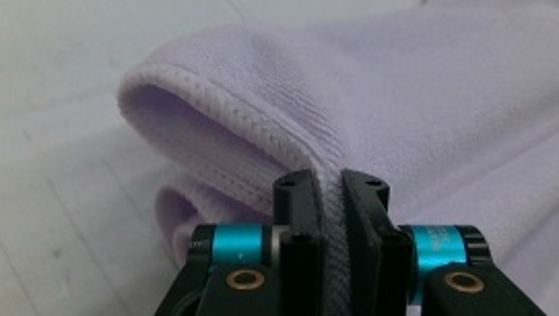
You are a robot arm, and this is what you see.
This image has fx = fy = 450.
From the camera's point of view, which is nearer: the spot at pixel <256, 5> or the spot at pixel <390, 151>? The spot at pixel <390, 151>.
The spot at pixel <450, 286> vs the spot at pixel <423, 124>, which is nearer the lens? The spot at pixel <450, 286>.
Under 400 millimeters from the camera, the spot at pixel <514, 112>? Yes.
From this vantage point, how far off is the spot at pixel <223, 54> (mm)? 125 millimeters.
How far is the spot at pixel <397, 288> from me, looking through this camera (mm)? 77 millimeters.
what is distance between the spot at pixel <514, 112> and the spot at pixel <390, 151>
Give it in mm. 79 millimeters.
